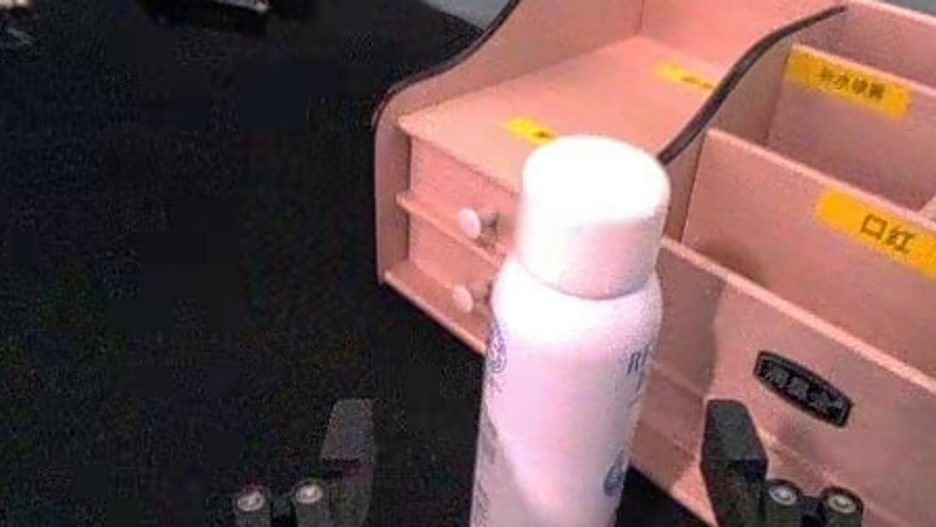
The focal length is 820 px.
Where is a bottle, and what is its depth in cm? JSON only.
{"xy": [574, 305], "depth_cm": 19.6}
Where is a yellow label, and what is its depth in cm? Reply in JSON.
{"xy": [912, 246], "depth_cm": 26.7}
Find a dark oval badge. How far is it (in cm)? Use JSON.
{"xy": [791, 382], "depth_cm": 24.8}
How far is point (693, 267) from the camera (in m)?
0.262
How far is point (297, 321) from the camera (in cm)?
35.8
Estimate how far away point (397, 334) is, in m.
0.355
